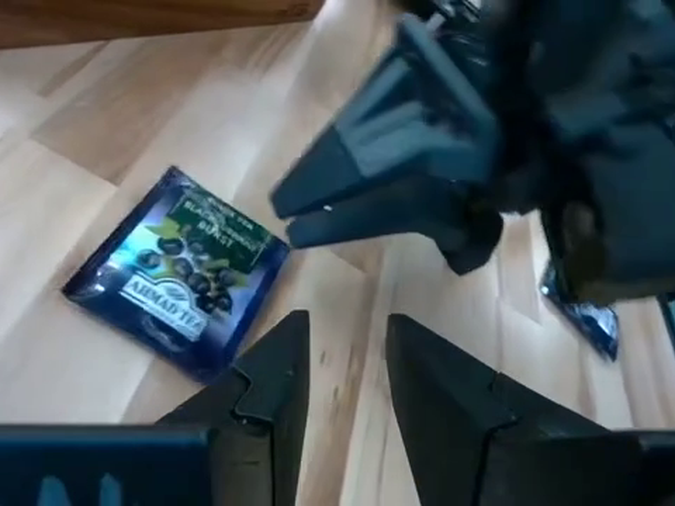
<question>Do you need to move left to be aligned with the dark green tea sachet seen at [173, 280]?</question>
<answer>yes</answer>
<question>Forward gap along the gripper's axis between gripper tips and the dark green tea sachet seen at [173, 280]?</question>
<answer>0.066m</answer>
